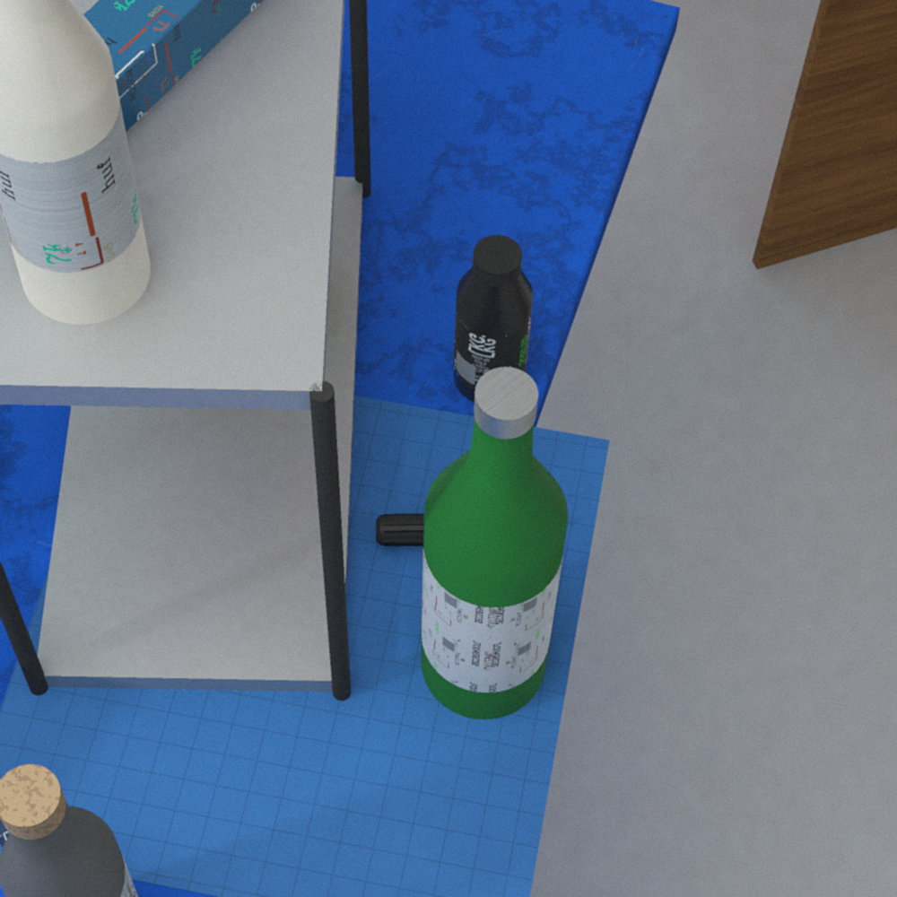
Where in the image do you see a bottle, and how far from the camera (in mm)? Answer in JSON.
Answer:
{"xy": [492, 559], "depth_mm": 964}

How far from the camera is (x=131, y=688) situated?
113.4 cm

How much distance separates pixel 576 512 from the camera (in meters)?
1.205

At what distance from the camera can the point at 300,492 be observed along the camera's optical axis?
1189 millimetres

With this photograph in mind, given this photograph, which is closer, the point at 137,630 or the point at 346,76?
the point at 137,630

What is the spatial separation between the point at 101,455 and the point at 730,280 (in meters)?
1.244

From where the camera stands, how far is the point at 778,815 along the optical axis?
1.934m

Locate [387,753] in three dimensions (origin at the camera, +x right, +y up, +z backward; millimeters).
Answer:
(-36, -181, -1116)

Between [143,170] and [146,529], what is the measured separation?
1.048 feet

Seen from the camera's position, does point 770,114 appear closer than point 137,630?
No

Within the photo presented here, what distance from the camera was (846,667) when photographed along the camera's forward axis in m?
2.023

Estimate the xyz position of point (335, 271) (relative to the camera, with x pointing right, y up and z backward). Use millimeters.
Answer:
(-77, 121, -1280)

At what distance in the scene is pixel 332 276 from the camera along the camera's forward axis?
1.277 m

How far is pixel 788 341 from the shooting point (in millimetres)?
2244

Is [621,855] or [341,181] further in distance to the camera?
[621,855]

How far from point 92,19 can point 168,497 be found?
0.361 m

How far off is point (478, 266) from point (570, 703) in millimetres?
941

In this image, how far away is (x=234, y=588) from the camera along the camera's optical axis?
1.153 m
